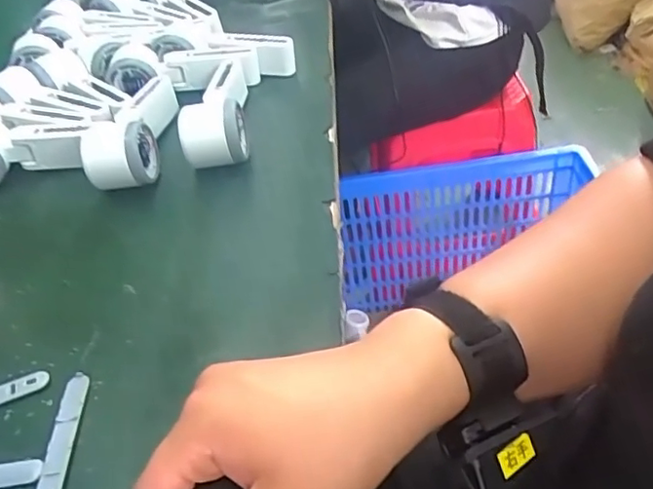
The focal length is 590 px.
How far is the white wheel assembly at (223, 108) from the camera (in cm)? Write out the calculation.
Edges: (229, 33), (229, 165)
True size ≈ 13.7 cm
Size in pixels = 165 - 33 = 132 px
Depth = focal length · true size / size in pixels = 590 · 13.7 / 132 = 61.2 cm
